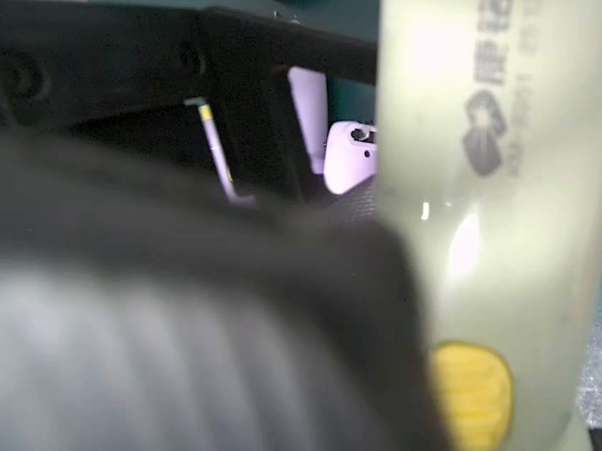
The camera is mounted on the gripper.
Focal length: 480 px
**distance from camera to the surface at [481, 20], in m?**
0.052 metres

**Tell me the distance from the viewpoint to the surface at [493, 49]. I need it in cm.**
5.2 centimetres

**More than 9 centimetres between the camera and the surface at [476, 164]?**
No

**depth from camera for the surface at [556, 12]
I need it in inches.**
1.9 inches

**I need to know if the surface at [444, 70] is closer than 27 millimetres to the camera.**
No

